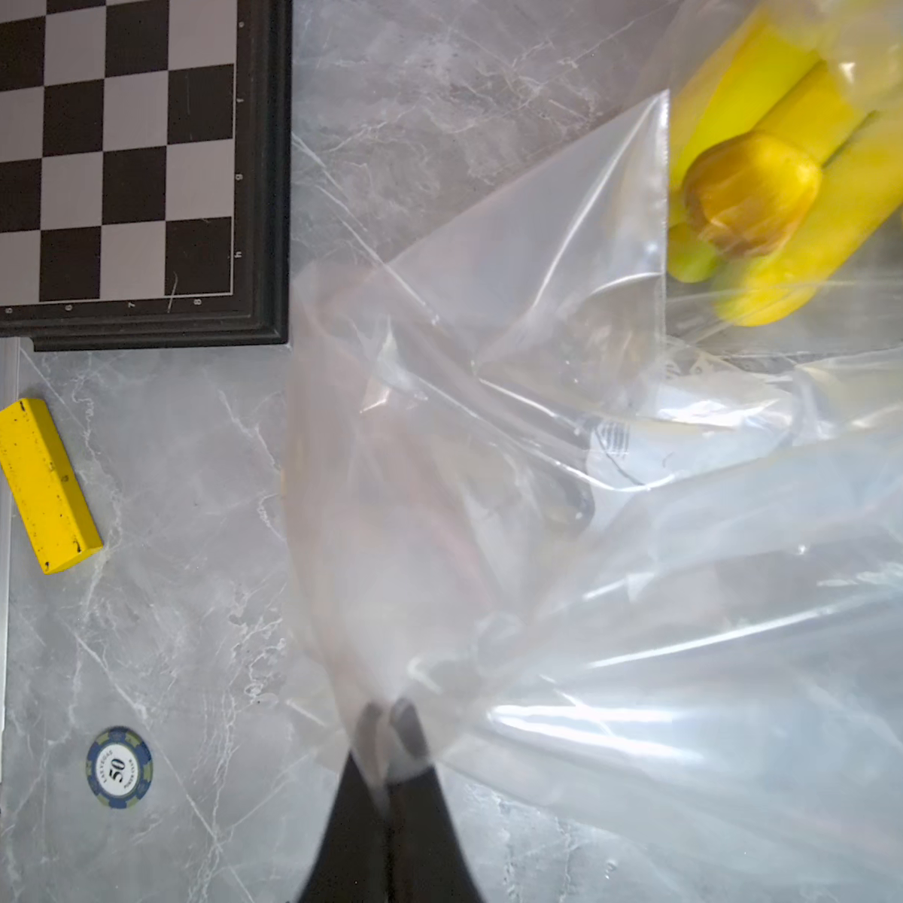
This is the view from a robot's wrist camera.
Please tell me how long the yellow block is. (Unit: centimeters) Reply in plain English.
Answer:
In the real world, the longest dimension of the yellow block is about 9.2 cm.
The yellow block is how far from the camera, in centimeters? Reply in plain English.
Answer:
Along the camera's viewing axis, the yellow block is 28.2 cm out.
